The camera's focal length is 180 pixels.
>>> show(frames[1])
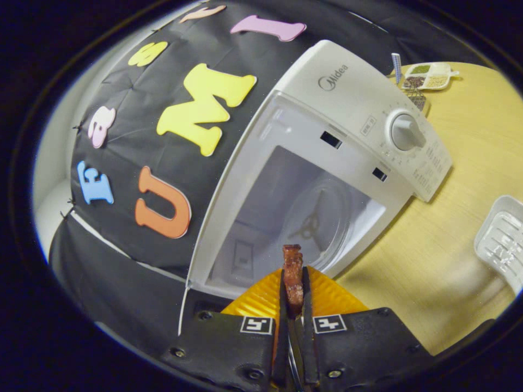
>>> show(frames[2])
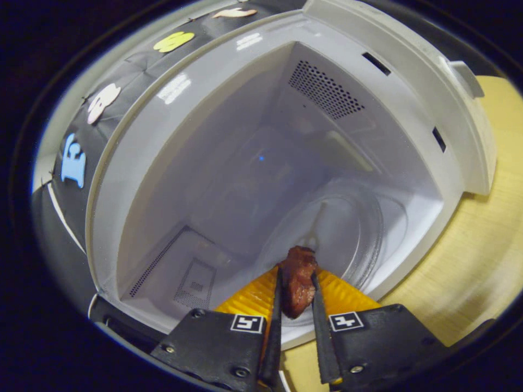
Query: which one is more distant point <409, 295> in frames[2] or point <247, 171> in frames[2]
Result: Point <247, 171> in frames[2].
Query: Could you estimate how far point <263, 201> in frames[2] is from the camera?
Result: Maybe 12.6 in.
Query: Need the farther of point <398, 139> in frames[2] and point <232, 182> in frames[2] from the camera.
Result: Probably point <232, 182> in frames[2].
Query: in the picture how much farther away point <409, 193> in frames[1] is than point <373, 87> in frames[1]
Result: Approximately 3.0 in.
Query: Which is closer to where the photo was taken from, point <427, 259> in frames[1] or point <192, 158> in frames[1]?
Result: Pretty sure it's point <427, 259> in frames[1].
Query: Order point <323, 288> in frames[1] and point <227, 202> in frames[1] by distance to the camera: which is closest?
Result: Closer: point <323, 288> in frames[1]
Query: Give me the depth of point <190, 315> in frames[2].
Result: It's roughly 2.3 in from the lens.
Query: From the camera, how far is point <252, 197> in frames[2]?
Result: It's about 12.4 in away.
